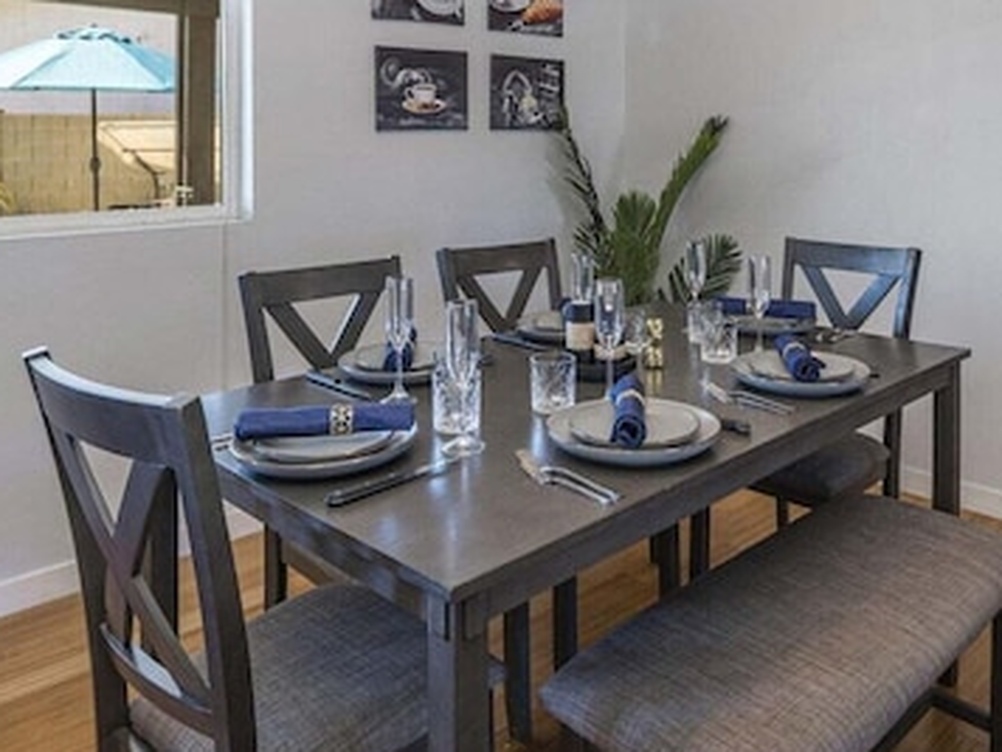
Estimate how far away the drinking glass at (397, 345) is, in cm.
200.7
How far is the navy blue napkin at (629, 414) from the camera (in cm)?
156.1
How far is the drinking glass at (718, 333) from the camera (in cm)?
222.1
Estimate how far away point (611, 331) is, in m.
2.115
